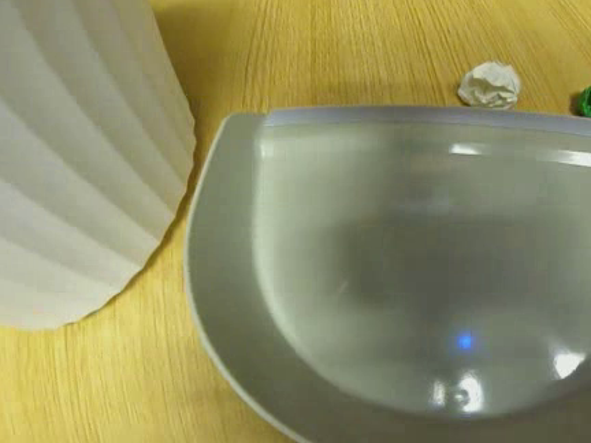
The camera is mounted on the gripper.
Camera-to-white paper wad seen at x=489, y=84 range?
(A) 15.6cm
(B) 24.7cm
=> B
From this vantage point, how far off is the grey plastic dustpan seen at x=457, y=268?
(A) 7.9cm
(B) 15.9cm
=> B
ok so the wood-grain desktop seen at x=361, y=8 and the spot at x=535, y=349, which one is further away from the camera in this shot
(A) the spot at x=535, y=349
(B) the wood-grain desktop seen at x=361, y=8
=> B
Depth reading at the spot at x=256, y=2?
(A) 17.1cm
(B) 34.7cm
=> B
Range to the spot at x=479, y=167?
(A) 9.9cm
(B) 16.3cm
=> B
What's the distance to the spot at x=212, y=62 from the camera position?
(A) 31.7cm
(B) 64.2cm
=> A
